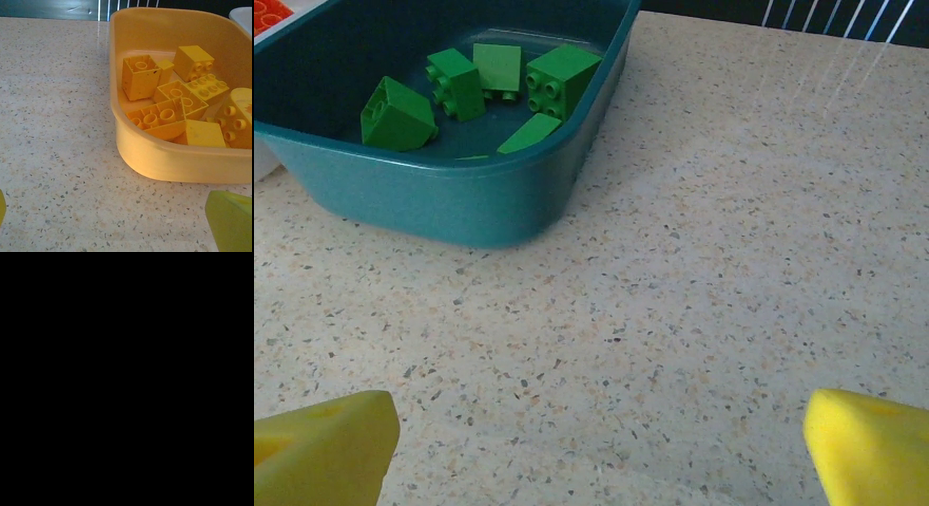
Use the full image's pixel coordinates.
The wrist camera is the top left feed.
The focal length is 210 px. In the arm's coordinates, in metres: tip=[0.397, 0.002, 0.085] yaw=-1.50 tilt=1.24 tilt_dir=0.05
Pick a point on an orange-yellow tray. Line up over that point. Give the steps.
Orange-yellow tray: at (170, 163)
Spot straight below the gripper: (98, 243)
Offset right in the image ≈ 0.047 m
Offset up in the image ≈ 0.041 m
Image right, in the arm's axes = (cos(yaw), sin(yaw)) = (cos(-1.50), sin(-1.50)) = (0.071, -0.997)
Image up, in the arm's axes = (-sin(yaw), cos(yaw)) = (0.997, 0.071)
Move = offset right · image right + offset up · image up = 0.047 · (0.071, -0.997) + 0.041 · (0.997, 0.071) = (0.044, -0.044) m
Target = tip + move = (0.397, 0.002) + (0.044, -0.044) = (0.441, -0.042) m
Length of the move = √(0.044² + (-0.044)²) = 0.062 m
Already lined up (within 0.02 m)? 0.062 ≥ 0.02, so no
